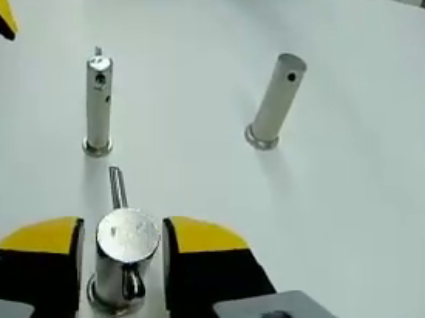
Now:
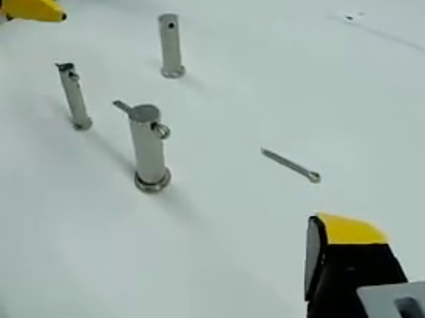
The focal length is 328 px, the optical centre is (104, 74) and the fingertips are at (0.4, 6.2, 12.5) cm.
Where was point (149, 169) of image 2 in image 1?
[114, 294]
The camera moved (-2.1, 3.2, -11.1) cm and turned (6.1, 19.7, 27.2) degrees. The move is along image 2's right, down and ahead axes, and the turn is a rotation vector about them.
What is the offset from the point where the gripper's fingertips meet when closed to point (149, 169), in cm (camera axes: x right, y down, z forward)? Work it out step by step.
Match in image 1: (114, 294)
Lens distortion: too large to triangulate
Depth by eye ~ 21.4 cm
Right of the camera ~ 3.0 cm
Down from the camera ~ 6.4 cm
Offset = (right, down, depth) - fingertips = (3.0, 6.4, 21.4) - (0.4, 6.2, 12.5) = (2.6, 0.2, 8.9) cm
Would the fingertips close on that exact spot? no
